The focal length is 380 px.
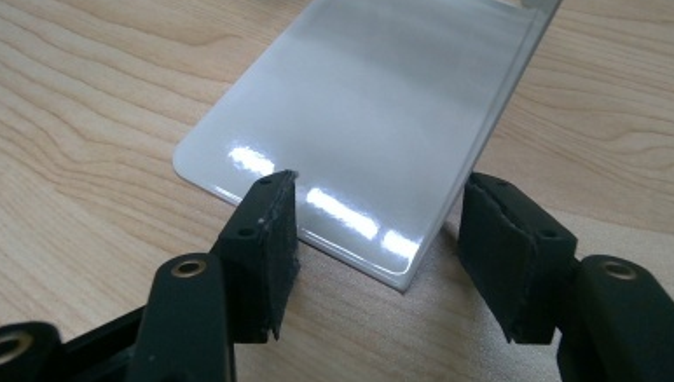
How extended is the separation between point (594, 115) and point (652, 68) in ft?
0.126

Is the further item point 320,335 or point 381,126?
point 381,126

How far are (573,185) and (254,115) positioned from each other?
10.8cm

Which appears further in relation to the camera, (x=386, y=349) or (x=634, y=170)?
(x=634, y=170)

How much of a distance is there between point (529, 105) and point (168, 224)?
12.8 cm

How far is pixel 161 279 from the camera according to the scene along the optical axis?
0.062m

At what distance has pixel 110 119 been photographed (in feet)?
0.440

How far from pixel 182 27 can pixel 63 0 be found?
5.8cm

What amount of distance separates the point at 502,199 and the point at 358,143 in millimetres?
57

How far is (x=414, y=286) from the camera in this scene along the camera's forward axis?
0.337 ft

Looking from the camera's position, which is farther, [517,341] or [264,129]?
[264,129]

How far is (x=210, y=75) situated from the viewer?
0.144 metres

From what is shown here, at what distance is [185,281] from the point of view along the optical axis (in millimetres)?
62

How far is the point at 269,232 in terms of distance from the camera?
0.233 ft

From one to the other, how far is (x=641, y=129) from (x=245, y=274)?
141 millimetres

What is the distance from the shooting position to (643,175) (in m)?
0.118

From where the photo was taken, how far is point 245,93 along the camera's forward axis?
0.453ft

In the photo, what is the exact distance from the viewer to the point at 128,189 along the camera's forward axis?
0.393 ft

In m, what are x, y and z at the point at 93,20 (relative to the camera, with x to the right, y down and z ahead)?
(-0.102, -0.072, 0.162)

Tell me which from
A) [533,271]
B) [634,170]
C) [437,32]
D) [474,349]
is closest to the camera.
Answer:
[533,271]

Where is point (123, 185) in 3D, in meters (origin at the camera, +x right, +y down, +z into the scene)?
(-0.067, -0.002, 0.120)

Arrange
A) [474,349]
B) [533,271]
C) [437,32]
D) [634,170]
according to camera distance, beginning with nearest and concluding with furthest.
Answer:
1. [533,271]
2. [474,349]
3. [634,170]
4. [437,32]

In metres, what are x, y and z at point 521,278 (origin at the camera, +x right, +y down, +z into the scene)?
(0.034, 0.016, 0.069)
